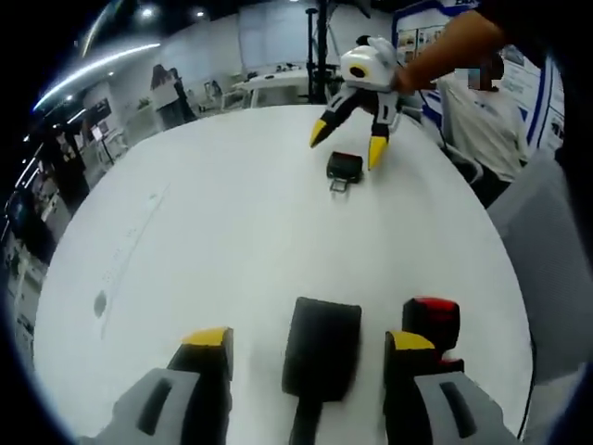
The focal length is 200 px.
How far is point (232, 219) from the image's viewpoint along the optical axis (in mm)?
242

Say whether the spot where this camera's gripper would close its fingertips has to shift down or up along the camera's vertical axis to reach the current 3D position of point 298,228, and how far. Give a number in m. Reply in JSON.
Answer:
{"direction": "up", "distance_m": 0.071}

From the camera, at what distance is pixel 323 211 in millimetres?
246

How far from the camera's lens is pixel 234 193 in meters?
0.278

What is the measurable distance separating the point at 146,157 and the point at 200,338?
0.716 metres

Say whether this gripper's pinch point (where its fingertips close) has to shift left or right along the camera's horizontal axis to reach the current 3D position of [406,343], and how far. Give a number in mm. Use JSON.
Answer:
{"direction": "right", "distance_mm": 50}

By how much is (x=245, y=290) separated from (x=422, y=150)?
487 mm

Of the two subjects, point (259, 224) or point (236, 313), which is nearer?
point (236, 313)

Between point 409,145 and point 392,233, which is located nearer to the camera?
point 392,233

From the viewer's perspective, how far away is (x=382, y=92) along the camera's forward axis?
221mm

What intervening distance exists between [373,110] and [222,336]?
37.1 cm

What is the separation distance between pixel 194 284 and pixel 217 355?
129 millimetres

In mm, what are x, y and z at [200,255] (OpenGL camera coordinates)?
(-121, -19, -205)

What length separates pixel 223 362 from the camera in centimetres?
7.5

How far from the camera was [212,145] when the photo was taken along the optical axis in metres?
0.431

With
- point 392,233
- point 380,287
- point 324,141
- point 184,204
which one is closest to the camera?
point 380,287

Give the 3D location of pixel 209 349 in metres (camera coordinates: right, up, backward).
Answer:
(-0.048, -0.056, -0.080)

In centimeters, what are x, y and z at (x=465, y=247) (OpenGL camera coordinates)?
(21.9, -1.2, -20.0)

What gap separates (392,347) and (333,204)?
0.200 metres

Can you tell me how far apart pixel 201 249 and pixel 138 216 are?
0.193m

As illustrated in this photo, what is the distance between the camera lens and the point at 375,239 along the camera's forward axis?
0.215 m

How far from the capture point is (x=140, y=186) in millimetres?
332

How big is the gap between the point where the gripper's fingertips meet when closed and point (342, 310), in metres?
0.032

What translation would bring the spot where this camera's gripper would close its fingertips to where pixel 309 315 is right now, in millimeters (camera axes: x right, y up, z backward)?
(0, 4, -18)

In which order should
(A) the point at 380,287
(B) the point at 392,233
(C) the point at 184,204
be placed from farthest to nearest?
(C) the point at 184,204
(B) the point at 392,233
(A) the point at 380,287

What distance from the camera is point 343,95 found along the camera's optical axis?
0.840ft

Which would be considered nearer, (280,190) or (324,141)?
(280,190)
